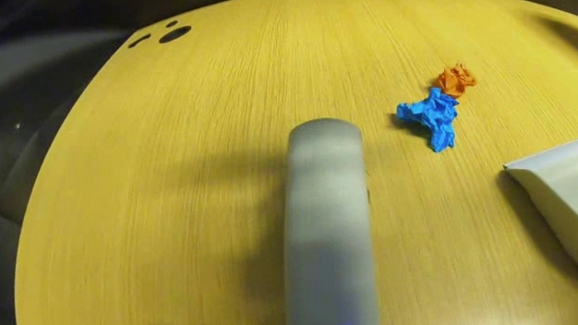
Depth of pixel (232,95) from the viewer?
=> The camera is 27.5 cm from pixel (232,95).
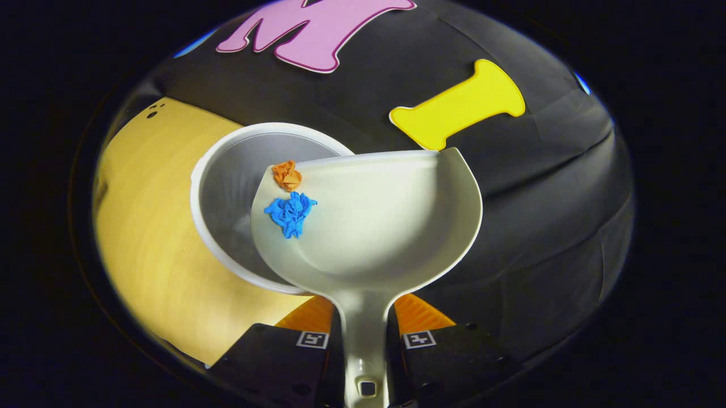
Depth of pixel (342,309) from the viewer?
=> The camera is 9.7 cm from pixel (342,309).
